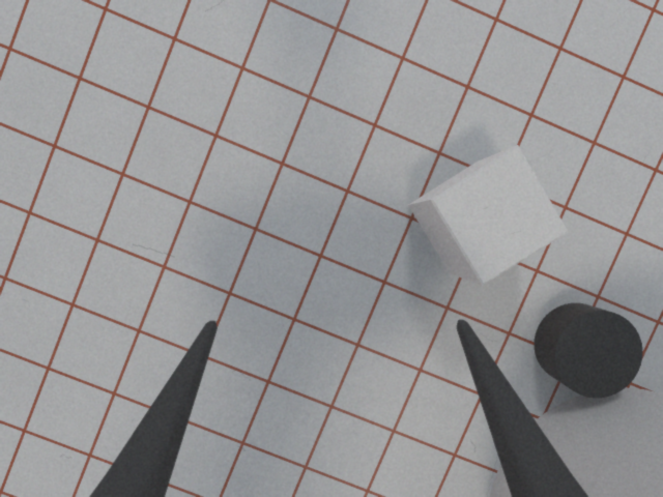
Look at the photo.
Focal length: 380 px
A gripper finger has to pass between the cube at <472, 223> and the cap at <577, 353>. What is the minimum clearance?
4.6 cm

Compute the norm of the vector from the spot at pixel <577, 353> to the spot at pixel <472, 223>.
9.2 cm

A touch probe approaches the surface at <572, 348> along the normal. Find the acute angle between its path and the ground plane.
90 degrees

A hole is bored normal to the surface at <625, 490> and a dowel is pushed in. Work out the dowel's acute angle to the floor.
2 degrees

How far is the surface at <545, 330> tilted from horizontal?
90 degrees

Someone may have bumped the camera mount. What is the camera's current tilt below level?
86 degrees

